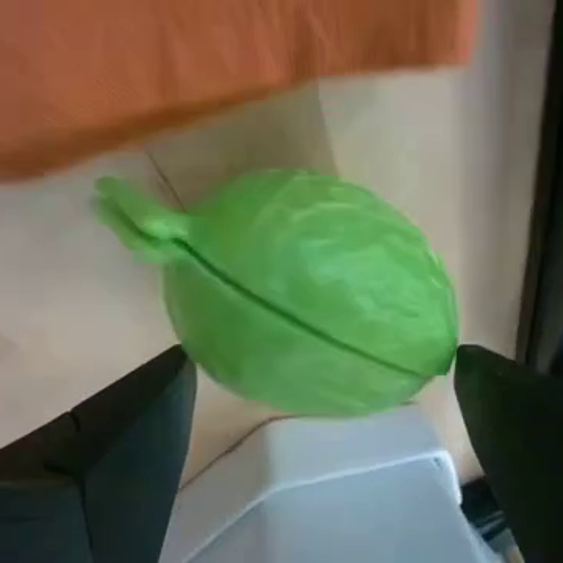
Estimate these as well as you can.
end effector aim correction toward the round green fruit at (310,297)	Left by 0.008 m, then up by 0.022 m.
